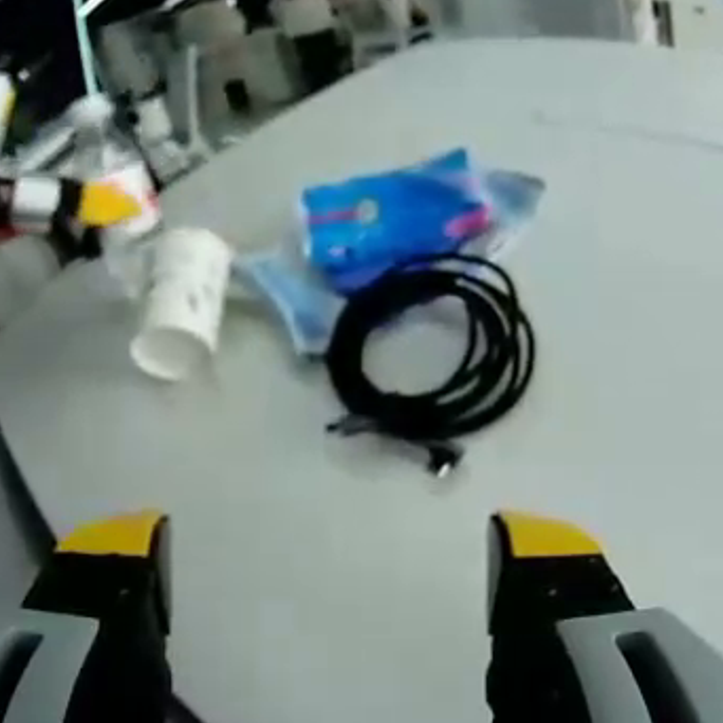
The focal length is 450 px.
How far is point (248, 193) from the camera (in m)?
0.483
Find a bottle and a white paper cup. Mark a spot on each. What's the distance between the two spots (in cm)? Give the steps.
Bottle: pixel (104, 155), depth ≈ 29.5 cm
White paper cup: pixel (193, 261), depth ≈ 27.5 cm
Gap in the image plane ≈ 11.8 cm
Depth gap = 29.5 − 27.5 = 2.0 cm
Total distance = √(gap in the image plane² + depth gap²) = √(11.8² + 2.0²) = 12.0 cm
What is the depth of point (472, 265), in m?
0.263
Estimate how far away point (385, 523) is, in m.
0.170
